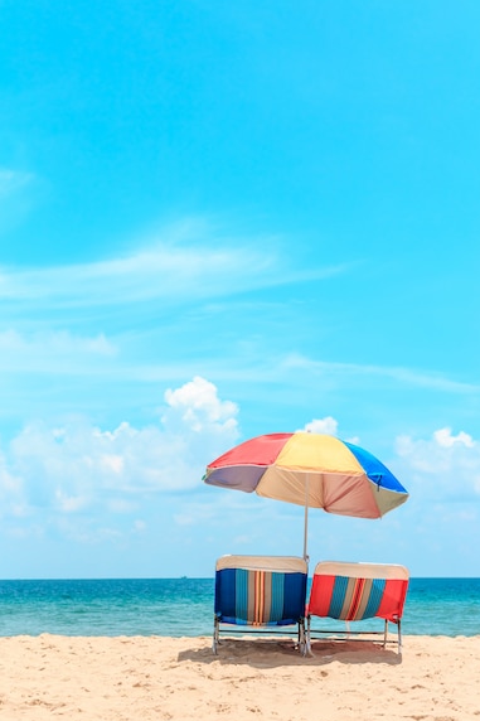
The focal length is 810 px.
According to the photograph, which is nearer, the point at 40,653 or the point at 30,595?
the point at 40,653

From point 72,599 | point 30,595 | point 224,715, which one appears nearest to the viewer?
point 224,715

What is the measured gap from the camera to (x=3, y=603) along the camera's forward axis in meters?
35.5

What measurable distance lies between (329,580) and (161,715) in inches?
95.0

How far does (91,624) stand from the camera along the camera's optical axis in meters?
17.9

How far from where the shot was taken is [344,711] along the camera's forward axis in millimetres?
5822

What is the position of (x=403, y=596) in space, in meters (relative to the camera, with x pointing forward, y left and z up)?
(7.94, -1.60, -2.31)

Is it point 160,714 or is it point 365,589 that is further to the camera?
point 365,589

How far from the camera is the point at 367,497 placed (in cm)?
915

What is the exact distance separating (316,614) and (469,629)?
10502 mm

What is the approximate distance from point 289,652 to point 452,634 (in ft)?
28.4

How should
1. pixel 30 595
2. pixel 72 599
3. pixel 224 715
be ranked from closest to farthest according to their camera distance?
pixel 224 715 → pixel 72 599 → pixel 30 595

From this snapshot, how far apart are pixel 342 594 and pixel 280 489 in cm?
205

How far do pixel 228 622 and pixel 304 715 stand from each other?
6.42ft

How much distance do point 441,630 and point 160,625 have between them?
225 inches

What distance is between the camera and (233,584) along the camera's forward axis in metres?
7.61

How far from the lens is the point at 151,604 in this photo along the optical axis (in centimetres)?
2916

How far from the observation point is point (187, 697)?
6246 mm

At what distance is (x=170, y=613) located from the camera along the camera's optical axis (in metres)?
21.1

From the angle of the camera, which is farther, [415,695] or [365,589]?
[365,589]

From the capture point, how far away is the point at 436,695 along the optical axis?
246 inches

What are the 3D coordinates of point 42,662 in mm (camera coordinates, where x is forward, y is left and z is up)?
(7961, 1946, -2973)

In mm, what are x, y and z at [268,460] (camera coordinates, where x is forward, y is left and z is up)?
(7668, -274, -954)
